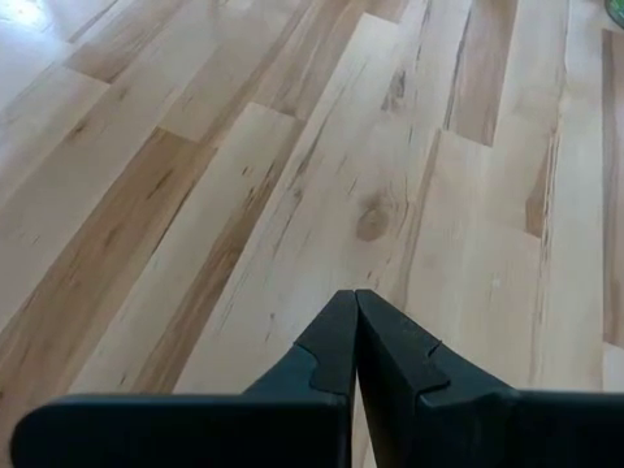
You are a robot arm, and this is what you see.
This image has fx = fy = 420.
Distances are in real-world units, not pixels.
Let me check the distance from the spot at (25, 194) to the spot at (4, 152).
0.034 metres.

Tell me the distance from the viewpoint to the spot at (11, 70).
0.280 metres.

How far does the camera sit from the spot at (48, 324)?
0.209 metres.

If I'm looking through this camera, how far away is the spot at (269, 159)?
0.276 metres.

Let me check the distance from the spot at (48, 324) to the spot at (11, 70).
0.182 metres.

How distant is the spot at (213, 276) from the spot at (398, 336)?
0.171 metres.

How far into the scene is the spot at (213, 276), counting from the camera?
0.233 metres.

